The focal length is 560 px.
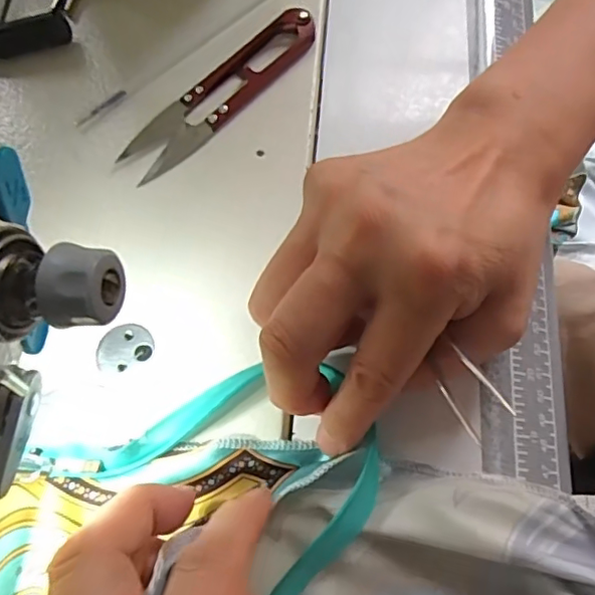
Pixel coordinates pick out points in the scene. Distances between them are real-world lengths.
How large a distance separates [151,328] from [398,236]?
5.02 inches

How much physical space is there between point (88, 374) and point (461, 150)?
0.581 feet

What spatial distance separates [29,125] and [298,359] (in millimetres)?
198

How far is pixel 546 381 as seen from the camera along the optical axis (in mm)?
230

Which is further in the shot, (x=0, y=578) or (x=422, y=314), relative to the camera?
(x=0, y=578)

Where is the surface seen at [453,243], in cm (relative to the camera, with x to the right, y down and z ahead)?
(4.8, -1.6, 16.6)

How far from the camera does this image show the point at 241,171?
27.1 centimetres

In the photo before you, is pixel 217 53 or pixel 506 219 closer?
pixel 506 219

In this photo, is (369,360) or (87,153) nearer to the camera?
(369,360)

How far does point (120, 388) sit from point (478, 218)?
0.525 feet

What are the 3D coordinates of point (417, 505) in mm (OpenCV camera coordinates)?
(43, 73, 195)

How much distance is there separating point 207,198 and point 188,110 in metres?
0.051

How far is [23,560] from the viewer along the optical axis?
22.4cm

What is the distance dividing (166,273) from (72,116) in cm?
10.1

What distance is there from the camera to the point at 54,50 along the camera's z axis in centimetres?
30.6

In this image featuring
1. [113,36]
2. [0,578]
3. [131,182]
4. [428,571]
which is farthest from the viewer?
[113,36]

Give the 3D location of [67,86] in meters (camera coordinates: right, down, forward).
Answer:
(-0.115, -0.108, 0.299)

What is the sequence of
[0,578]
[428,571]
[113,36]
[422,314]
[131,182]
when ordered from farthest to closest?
[113,36], [131,182], [0,578], [428,571], [422,314]

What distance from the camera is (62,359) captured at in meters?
0.250

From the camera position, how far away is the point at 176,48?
0.300m

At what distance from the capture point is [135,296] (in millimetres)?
256

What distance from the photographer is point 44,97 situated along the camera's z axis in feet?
0.972

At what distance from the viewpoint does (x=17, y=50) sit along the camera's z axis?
306 mm
